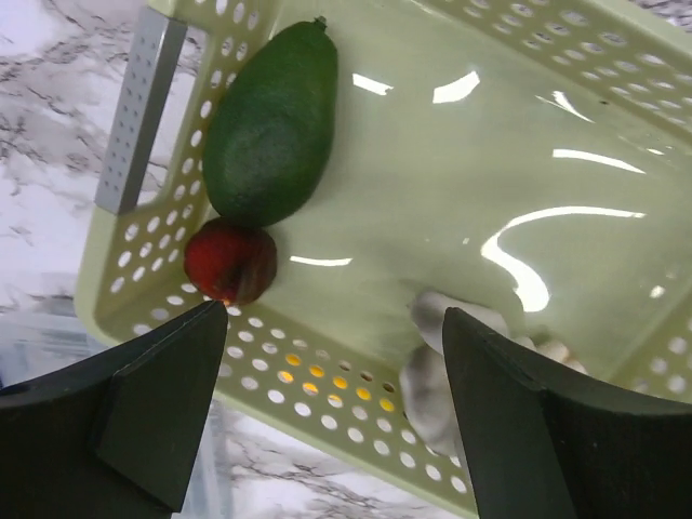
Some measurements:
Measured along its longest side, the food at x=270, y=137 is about ninety-five millimetres.
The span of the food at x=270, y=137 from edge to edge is fifty-two millimetres.
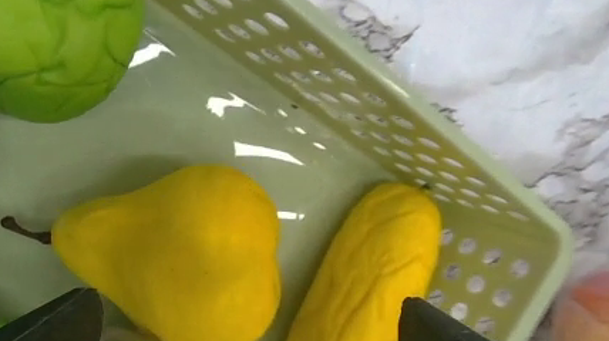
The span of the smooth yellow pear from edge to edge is seventy-two millimetres.
